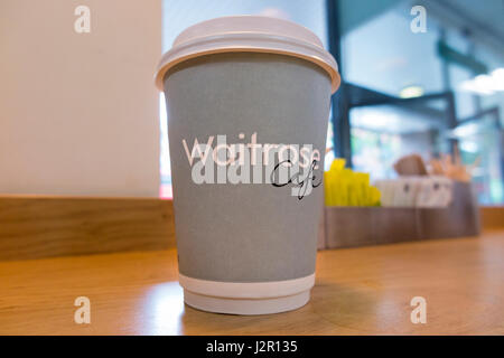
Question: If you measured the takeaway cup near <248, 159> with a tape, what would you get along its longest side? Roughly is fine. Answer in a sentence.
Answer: The true length of the takeaway cup near <248, 159>, not its pixel size, is 6 in.

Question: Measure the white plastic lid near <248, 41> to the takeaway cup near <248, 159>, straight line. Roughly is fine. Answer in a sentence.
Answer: The distance from the white plastic lid near <248, 41> to the takeaway cup near <248, 159> is 2 in.

